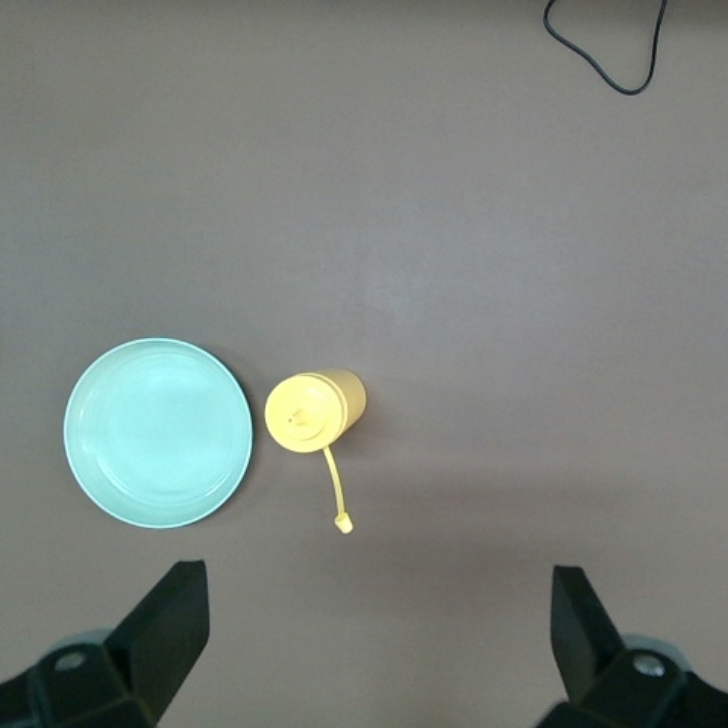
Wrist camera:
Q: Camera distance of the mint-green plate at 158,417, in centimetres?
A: 62.3 centimetres.
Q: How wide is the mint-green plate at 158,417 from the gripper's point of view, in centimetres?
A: 19.6 centimetres.
